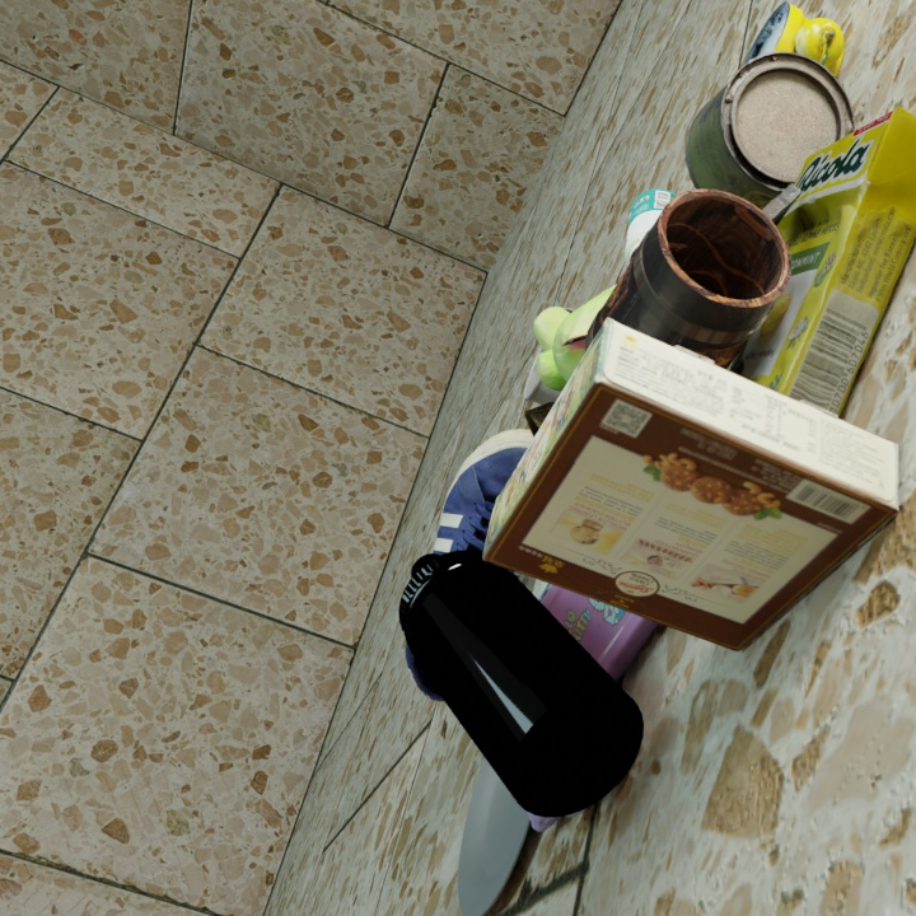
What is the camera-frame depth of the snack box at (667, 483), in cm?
53.8
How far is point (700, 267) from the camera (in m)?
0.602
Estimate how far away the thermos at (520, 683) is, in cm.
72.9
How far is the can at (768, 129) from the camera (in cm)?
75.8
